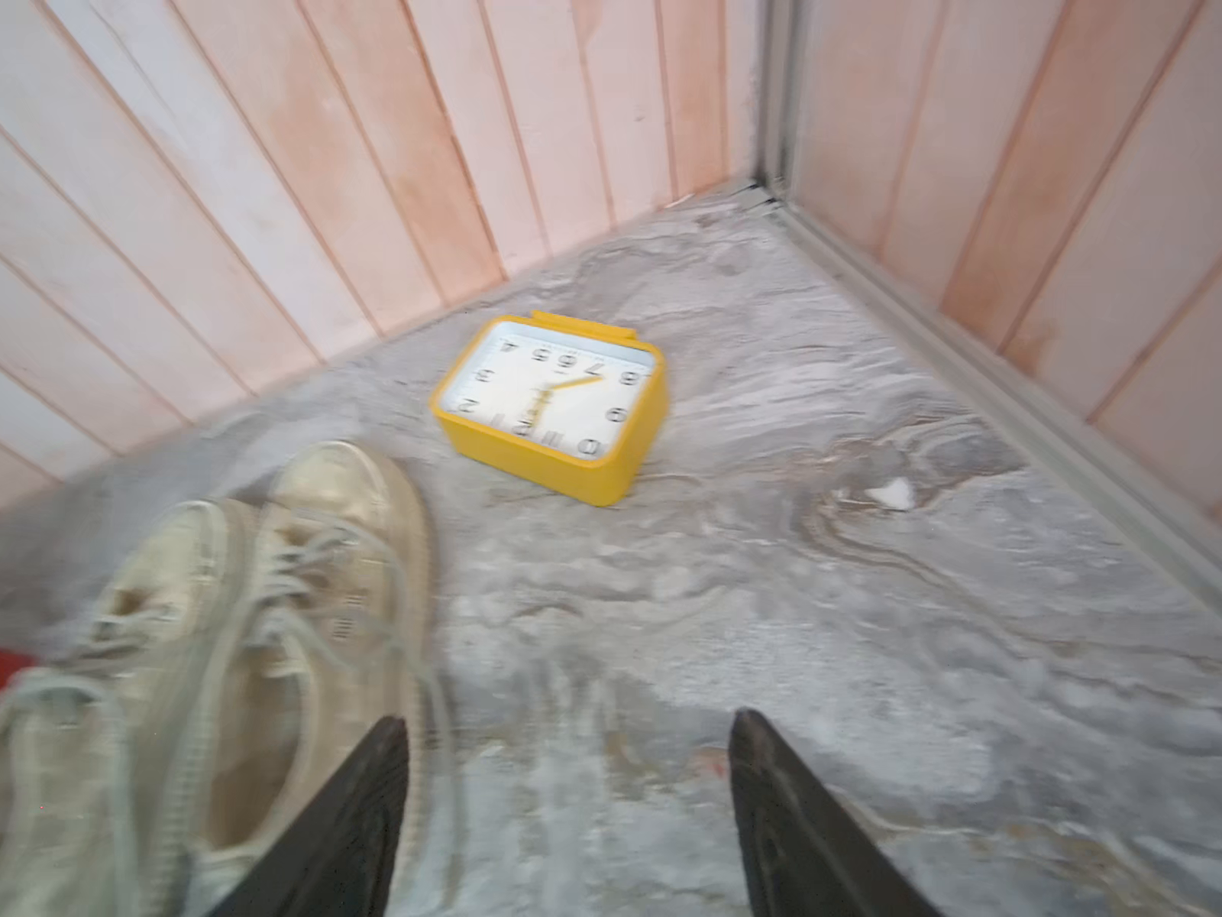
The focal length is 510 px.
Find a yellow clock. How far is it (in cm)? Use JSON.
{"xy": [553, 406], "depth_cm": 34.7}
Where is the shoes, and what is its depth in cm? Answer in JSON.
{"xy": [346, 539], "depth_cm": 32.1}
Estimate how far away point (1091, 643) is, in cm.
23.2
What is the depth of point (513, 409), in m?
0.354
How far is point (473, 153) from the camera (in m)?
0.422
